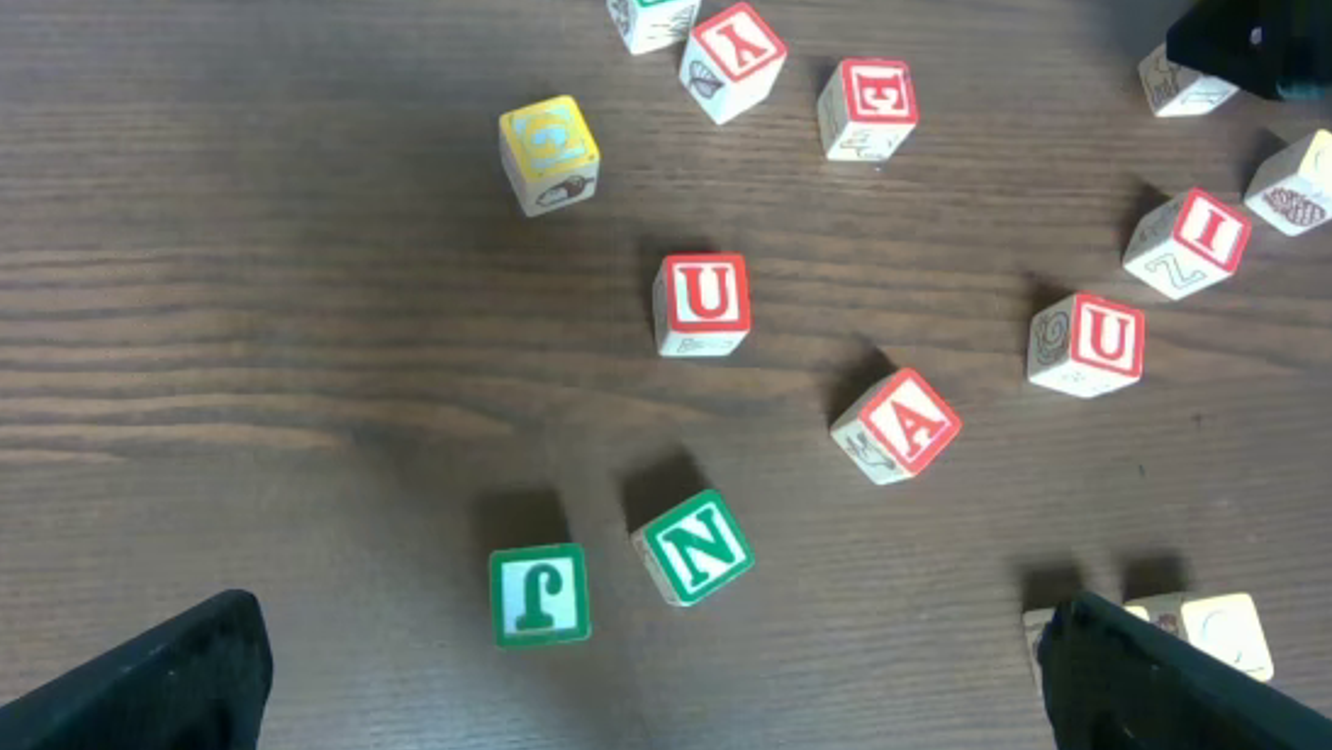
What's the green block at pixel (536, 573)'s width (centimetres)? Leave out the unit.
3.0
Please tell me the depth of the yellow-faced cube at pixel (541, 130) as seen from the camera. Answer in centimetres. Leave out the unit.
29.7
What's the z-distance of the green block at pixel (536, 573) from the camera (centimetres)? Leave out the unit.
25.3
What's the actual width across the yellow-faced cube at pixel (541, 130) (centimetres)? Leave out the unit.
3.5
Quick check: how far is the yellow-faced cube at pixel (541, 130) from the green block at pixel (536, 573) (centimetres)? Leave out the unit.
16.0
